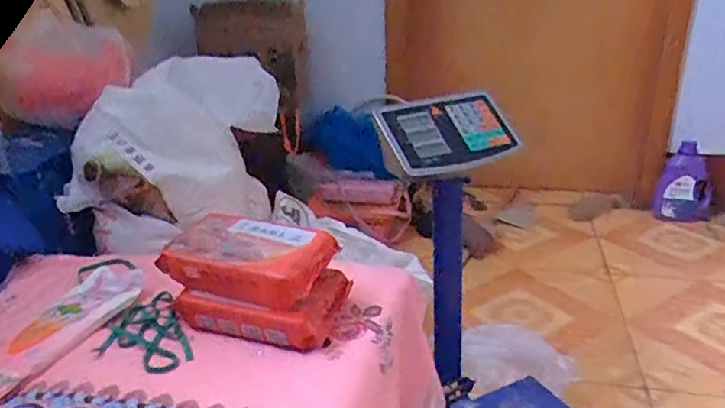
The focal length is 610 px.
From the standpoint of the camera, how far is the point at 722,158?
1.90 m

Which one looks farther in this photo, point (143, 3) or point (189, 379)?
point (143, 3)

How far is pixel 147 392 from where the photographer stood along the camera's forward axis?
62.4 centimetres

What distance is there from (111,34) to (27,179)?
39.2cm

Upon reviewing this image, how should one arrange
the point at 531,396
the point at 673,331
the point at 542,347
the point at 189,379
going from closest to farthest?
1. the point at 189,379
2. the point at 531,396
3. the point at 542,347
4. the point at 673,331

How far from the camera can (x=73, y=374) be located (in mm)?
650

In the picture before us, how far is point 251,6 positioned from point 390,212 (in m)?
0.69

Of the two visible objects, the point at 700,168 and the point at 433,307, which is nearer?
the point at 433,307

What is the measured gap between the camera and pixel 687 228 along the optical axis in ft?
6.09

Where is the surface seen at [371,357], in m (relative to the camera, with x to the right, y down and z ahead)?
(0.011, 0.178, 0.703)

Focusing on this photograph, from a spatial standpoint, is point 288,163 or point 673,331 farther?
point 288,163

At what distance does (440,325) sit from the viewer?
3.752 feet

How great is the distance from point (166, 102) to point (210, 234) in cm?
45.5

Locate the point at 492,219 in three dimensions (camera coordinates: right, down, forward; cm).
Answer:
(42.0, 5.1, 195.8)

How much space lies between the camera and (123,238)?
3.563ft

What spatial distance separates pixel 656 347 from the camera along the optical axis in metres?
1.37

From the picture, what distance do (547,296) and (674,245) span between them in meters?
0.48

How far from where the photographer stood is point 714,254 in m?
1.68

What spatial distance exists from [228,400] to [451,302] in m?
0.64

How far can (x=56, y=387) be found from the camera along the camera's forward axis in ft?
2.09

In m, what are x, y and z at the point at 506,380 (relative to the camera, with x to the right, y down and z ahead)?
(0.295, 0.360, 1.236)

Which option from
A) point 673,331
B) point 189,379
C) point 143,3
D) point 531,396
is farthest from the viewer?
point 143,3

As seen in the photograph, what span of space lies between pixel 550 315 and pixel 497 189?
61.6cm
